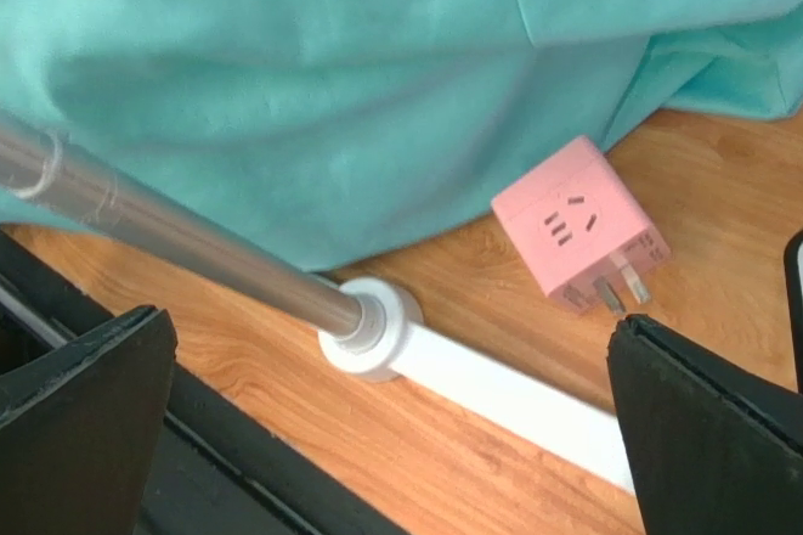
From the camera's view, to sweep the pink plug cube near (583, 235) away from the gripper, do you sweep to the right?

yes

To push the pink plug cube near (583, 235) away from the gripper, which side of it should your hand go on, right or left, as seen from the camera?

left

